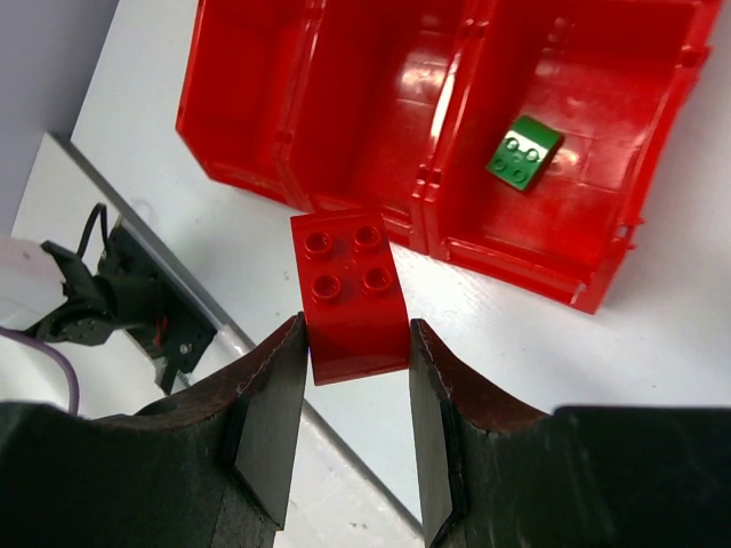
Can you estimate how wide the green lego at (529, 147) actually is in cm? Roughly 3.5 centimetres
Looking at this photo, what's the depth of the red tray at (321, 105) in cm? Roughly 33.9 centimetres
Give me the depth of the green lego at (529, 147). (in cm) Roughly 30.7 centimetres
